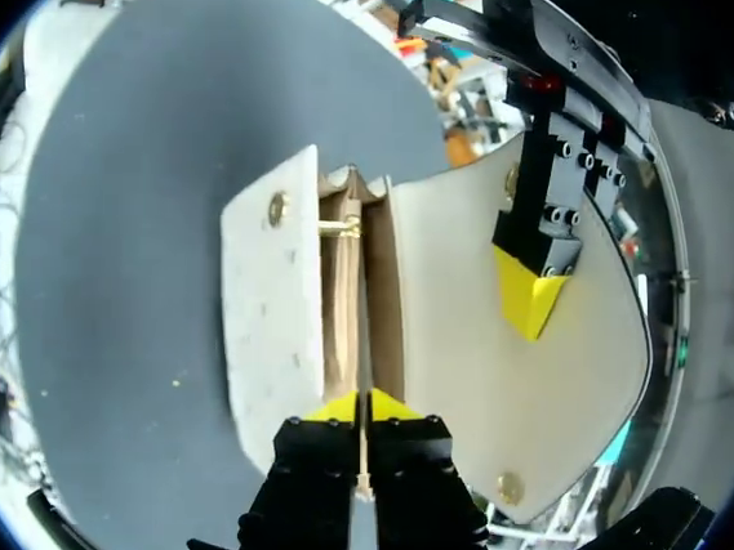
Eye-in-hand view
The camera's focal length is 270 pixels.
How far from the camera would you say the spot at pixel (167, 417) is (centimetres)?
Somewhere near 15.5 centimeters.
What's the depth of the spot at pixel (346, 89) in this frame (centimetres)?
35.3 centimeters or so.
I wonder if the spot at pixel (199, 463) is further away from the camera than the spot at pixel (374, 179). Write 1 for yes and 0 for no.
0
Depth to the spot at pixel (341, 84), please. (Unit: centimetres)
The camera is 34.6 centimeters from the spot at pixel (341, 84).
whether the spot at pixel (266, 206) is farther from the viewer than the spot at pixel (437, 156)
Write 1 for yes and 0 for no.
0
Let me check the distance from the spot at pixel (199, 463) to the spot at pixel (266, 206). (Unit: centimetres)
Best guess: 22.4 centimeters.
